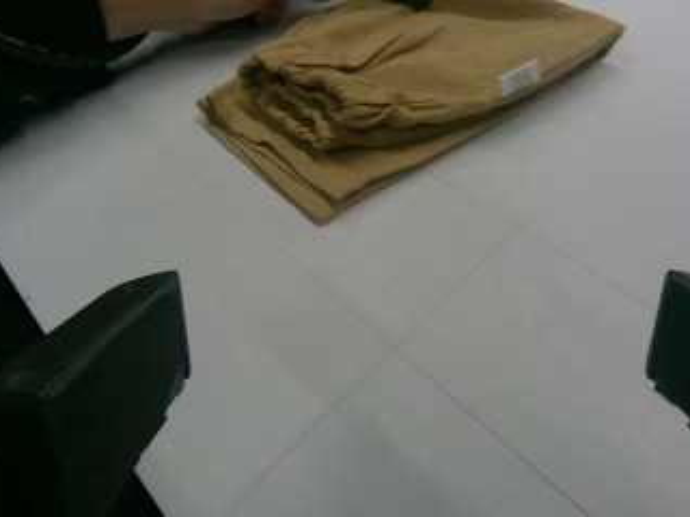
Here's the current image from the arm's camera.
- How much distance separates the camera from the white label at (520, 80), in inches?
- ~9.9 in
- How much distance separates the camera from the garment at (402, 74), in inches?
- ~11.1 in
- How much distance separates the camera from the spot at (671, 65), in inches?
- ~11.7 in
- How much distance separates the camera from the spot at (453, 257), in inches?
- ~9.1 in
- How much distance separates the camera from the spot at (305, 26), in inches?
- ~12.1 in
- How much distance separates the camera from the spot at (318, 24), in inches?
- ~12.0 in
